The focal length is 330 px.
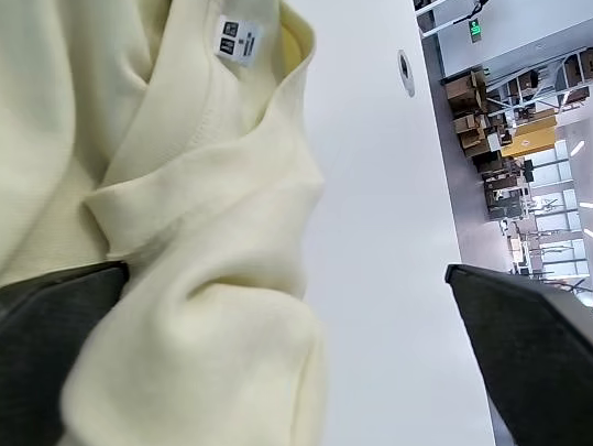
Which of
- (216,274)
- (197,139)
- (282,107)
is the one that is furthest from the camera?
(282,107)

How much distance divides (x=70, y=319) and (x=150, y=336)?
1.7 centimetres

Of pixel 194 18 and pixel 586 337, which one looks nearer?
pixel 586 337

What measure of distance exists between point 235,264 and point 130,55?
0.06 m

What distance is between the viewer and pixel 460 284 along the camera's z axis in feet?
0.30

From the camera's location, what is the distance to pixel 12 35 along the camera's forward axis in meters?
0.08

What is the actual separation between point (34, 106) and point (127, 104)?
0.067 feet

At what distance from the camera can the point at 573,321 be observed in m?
0.06

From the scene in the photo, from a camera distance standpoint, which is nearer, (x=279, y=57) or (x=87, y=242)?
(x=87, y=242)

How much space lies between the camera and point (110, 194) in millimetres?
83

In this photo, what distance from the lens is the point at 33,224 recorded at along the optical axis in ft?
0.24

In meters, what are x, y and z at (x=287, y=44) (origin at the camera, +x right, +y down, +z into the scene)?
(-0.004, -0.078, 0.154)

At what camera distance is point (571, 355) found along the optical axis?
0.182ft

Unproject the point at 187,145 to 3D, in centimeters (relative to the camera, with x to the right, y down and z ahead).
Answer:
(-3.1, -2.2, 9.8)

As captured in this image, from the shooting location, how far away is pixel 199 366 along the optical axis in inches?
2.41

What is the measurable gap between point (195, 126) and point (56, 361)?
6.9cm

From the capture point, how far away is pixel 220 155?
0.10m

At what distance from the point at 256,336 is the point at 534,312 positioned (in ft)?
0.18

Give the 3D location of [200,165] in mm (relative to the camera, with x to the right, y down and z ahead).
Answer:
(-27, -16, 95)

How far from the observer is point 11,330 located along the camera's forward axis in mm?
53

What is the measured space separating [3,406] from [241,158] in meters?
0.08

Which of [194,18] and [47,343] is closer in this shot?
[47,343]

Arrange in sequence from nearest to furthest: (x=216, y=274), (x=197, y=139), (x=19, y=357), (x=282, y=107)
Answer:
(x=19, y=357) → (x=216, y=274) → (x=197, y=139) → (x=282, y=107)
